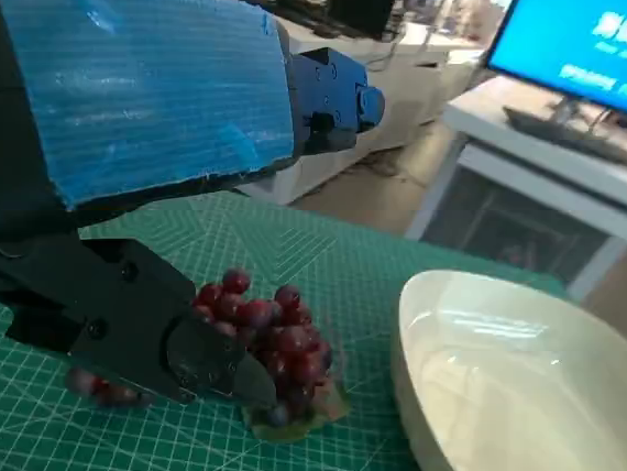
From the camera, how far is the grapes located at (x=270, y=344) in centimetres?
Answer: roughly 24.8 cm
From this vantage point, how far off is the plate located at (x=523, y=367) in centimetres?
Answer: roughly 37.9 cm
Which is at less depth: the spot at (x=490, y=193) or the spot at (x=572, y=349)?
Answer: the spot at (x=572, y=349)
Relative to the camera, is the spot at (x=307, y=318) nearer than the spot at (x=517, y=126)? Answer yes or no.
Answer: yes
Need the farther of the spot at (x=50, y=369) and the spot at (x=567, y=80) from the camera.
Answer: the spot at (x=567, y=80)
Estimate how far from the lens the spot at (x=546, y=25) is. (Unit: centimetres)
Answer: roughly 110.3 cm
